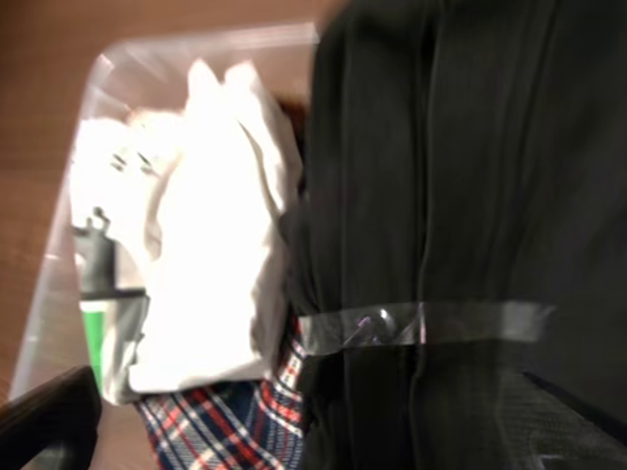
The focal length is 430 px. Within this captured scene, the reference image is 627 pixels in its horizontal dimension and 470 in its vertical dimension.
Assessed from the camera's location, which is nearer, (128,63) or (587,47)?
(587,47)

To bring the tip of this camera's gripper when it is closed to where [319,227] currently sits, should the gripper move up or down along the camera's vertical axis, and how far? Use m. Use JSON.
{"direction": "up", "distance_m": 0.037}

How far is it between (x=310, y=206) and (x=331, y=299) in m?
0.037

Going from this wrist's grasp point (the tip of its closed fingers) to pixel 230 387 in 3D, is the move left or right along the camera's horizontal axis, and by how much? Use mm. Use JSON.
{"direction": "left", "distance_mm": 45}

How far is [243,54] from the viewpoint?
8.90 inches

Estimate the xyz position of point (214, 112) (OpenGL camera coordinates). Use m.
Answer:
(-0.056, 0.069, -0.238)

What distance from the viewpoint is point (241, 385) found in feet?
0.769

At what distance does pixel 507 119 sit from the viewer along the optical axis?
5.38 inches

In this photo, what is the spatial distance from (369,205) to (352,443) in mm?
90

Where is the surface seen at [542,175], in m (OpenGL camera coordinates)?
(0.076, 0.020, -0.141)

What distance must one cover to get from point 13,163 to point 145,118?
387 millimetres

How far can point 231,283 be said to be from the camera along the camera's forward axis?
8.55 inches

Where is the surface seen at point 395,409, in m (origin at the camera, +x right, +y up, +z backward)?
(0.030, -0.064, -0.156)

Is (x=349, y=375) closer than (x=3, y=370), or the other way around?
(x=349, y=375)

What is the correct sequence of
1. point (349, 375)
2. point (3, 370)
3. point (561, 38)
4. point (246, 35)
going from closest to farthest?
point (561, 38) → point (349, 375) → point (246, 35) → point (3, 370)

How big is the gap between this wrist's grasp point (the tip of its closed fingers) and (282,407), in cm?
12.2

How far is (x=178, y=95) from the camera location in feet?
0.891

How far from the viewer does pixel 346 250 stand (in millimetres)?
157

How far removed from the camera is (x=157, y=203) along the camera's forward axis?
247mm

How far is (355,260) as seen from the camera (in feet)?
0.513

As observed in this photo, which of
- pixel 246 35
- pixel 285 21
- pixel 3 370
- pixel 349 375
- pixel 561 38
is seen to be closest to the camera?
pixel 561 38

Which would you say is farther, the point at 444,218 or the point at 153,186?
the point at 153,186

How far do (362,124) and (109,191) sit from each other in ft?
0.542

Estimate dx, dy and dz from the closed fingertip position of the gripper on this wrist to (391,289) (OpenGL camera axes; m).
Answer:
(0.029, 0.015, -0.059)

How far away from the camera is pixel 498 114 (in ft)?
0.447
